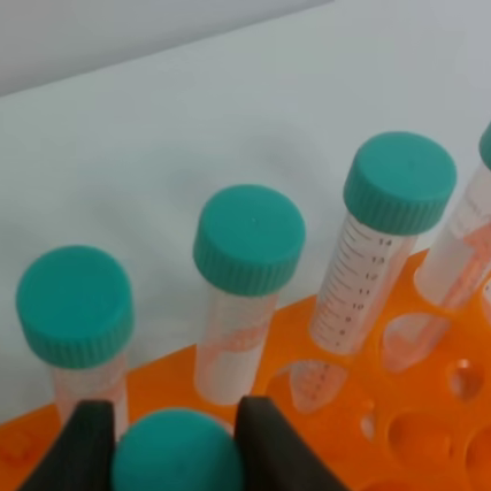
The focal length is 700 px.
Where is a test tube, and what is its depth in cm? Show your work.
Location: (176, 477)
Edges: (112, 480), (243, 480)
Span in the image = 243 - 112 = 131 px
Actual span ≈ 1.9 cm
Distance = focal length × actual span / span in the image = 700 × 1.9 / 131 = 10.2 cm
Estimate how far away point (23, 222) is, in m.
0.318
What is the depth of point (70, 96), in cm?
36.6
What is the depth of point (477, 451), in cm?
21.5
